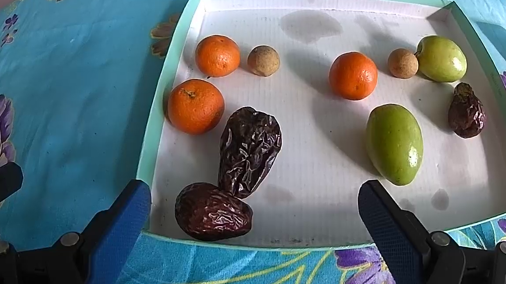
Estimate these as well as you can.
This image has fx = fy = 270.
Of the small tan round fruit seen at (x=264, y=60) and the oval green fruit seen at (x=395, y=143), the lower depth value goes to the oval green fruit.
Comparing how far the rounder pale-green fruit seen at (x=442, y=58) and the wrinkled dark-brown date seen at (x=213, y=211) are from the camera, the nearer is the wrinkled dark-brown date.
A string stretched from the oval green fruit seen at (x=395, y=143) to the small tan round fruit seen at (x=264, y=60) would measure 4 in.
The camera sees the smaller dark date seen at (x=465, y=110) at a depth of 6 in.
